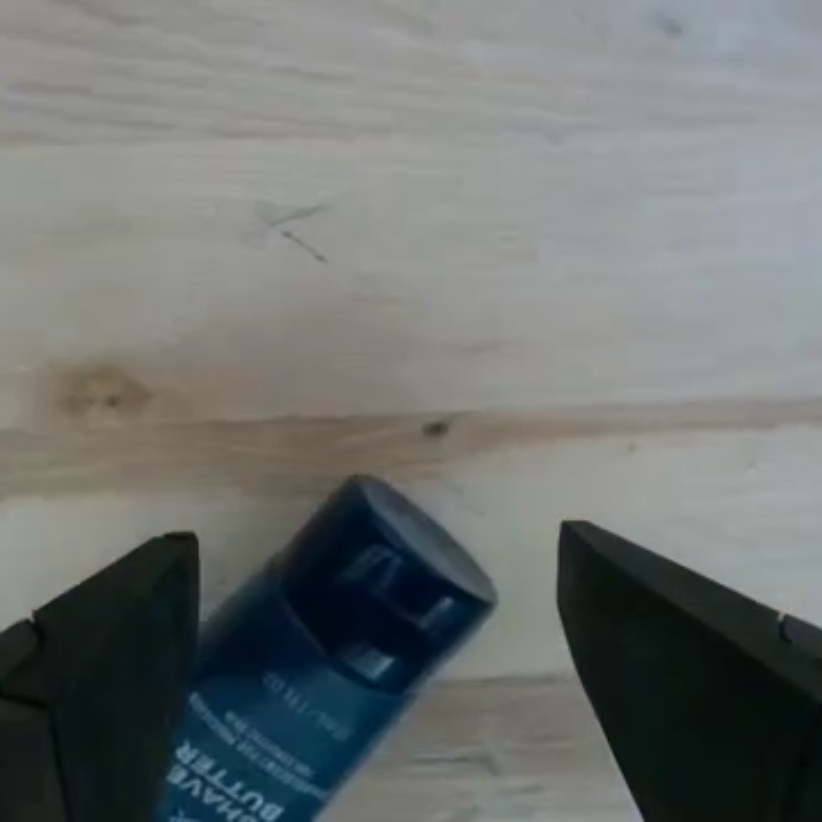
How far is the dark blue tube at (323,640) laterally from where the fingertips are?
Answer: left: 8 mm
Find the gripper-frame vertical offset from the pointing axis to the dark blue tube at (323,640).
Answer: down: 9 mm
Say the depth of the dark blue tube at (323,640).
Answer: 103 mm
